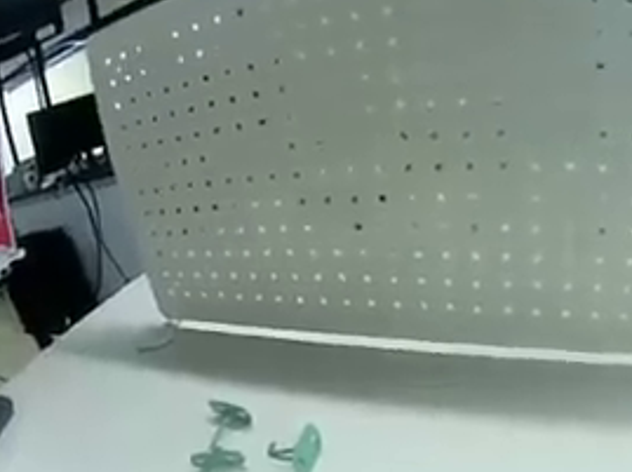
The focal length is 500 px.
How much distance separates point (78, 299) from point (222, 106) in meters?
2.46

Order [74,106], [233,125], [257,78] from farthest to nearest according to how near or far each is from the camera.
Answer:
[74,106], [233,125], [257,78]

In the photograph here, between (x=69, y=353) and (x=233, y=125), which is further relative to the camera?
(x=69, y=353)

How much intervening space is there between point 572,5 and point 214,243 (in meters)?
0.40

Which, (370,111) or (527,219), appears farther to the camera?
(370,111)

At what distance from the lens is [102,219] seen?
2.38 meters

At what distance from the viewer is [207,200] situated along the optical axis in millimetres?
502

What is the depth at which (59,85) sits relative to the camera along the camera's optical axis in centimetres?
481.8

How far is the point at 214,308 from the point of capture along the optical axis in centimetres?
56.3

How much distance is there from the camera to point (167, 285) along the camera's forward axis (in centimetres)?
58.3

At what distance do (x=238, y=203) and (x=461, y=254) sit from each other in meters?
0.22

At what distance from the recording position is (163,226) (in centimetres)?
54.6

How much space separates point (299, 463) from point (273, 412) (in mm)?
82

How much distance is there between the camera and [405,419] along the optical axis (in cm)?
37.4

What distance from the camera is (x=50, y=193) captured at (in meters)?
2.45

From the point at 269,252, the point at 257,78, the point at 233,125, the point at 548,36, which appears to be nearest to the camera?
the point at 548,36

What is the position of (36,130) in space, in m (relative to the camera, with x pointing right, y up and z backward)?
(-1.708, 0.697, -2.656)

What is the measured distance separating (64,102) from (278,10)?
288.9 cm

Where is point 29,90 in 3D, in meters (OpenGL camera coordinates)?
(-3.291, 1.769, -4.863)

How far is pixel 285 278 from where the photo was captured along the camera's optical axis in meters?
0.50

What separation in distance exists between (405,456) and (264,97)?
0.32 metres

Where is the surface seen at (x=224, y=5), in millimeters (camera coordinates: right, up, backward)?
(-85, 207, -406)

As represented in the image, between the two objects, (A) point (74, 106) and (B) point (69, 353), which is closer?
(B) point (69, 353)
